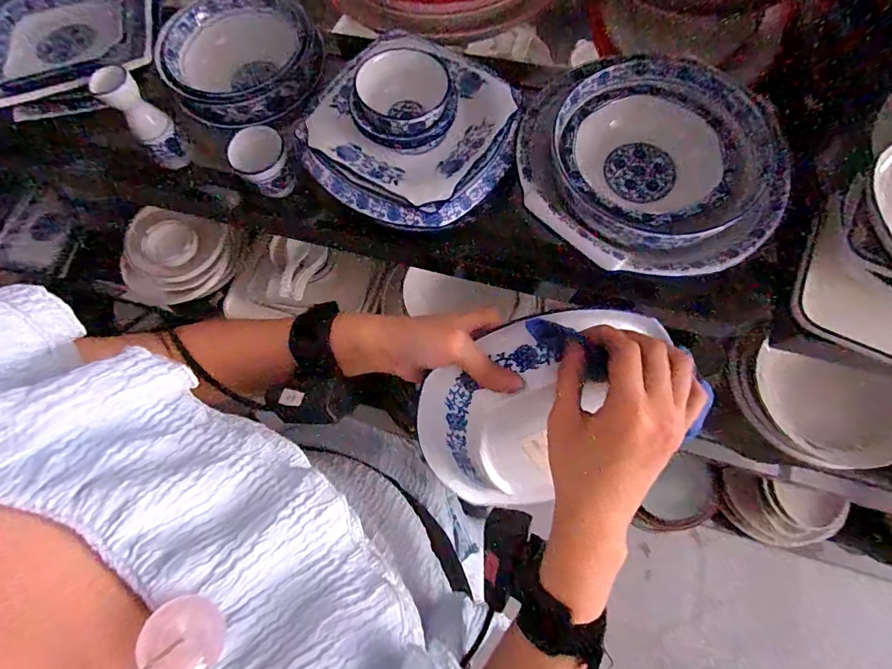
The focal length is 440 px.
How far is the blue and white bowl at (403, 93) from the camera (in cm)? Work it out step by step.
Edges: (350, 101), (457, 101)
True size ≈ 11.5 cm
Apparent size = 457 - 350 = 107 px
Depth = focal length × true size / apparent size = 440 × 11.5 / 107 = 47.3 cm
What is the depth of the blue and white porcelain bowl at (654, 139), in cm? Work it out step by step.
Edges: (552, 150), (786, 152)
True size ≈ 26.9 cm
Apparent size = √((786 - 552)² + (152 - 150)²) = 234 px
Depth = focal length × true size / apparent size = 440 × 26.9 / 234 = 50.6 cm
